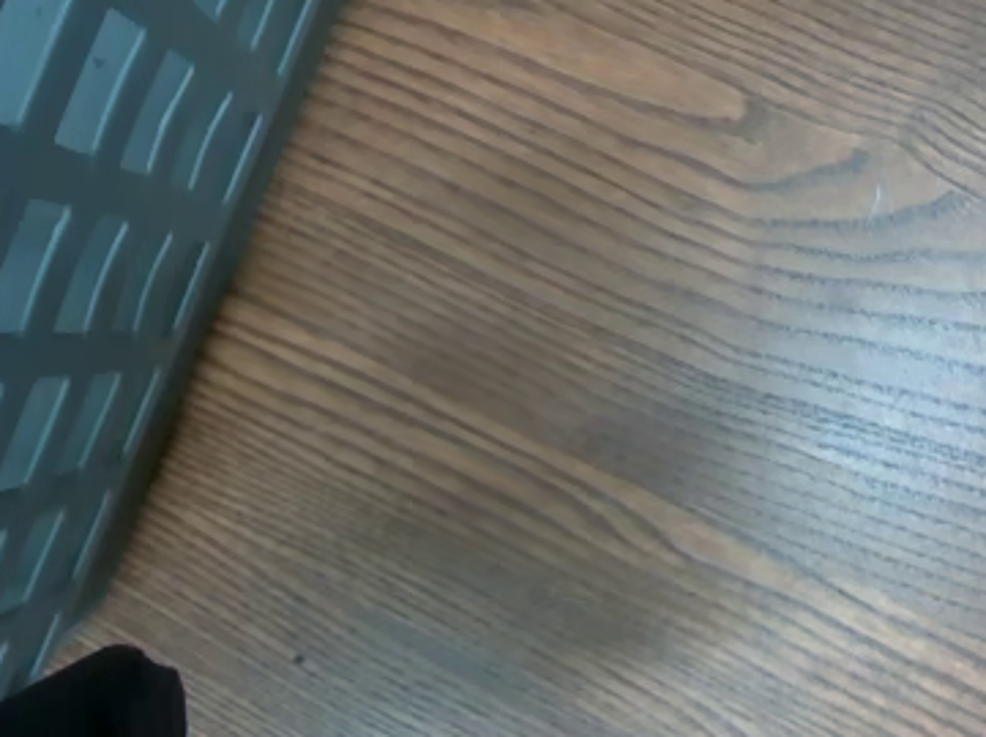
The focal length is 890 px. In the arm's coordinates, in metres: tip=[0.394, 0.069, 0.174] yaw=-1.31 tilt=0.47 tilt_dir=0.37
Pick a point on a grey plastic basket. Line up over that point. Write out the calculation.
Grey plastic basket: at (15, 61)
Spot straight below the gripper: (620, 500)
Error right in the picture: about -0.092 m
Error up in the picture: about 0.085 m
Picture right, in the arm's axes = (cos(yaw), sin(yaw)) = (cos(-1.31), sin(-1.31)) = (0.258, -0.966)
Picture up, in the arm's axes = (-sin(yaw), cos(yaw)) = (0.966, 0.258)
Move = error right * picture right + error up * picture up = -0.092 * (0.258, -0.966) + 0.085 * (0.966, 0.258) = (0.058, 0.111) m
Goal = tip + move = (0.394, 0.069) + (0.058, 0.111) = (0.452, 0.180) m
Length of the move = sqrt(0.058^2 + 0.111^2) = 0.125 m
Lined up to begin with (within 0.02 m)? 0.125 >= 0.02, so no
